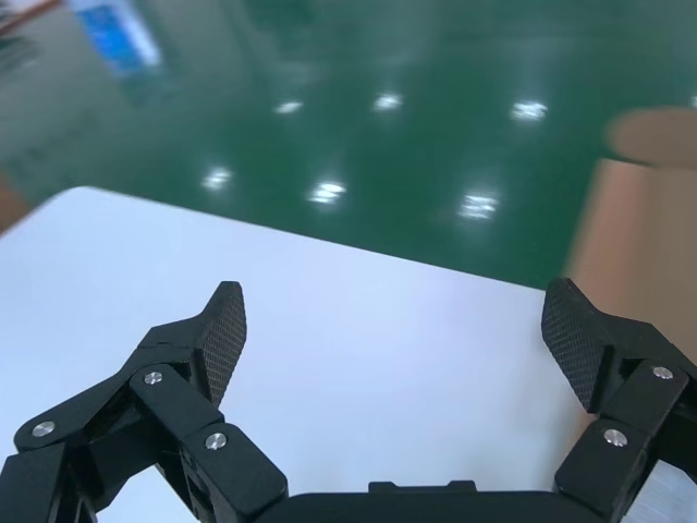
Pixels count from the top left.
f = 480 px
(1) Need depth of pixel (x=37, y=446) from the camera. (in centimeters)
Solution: 8.4 centimeters.
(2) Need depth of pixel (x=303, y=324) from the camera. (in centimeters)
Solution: 47.0 centimeters.
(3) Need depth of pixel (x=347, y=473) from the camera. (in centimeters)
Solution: 36.3 centimeters.
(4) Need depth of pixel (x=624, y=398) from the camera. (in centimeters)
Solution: 8.7 centimeters.
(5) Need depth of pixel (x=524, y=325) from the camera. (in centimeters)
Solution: 39.7 centimeters.
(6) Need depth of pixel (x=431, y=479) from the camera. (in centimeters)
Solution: 34.0 centimeters.
